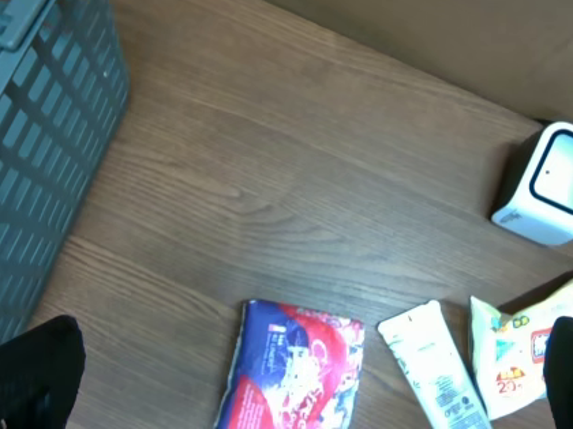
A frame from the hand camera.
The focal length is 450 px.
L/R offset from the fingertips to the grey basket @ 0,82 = 6.8 inches to the left
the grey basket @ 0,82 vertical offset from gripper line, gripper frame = 0.6 inches up
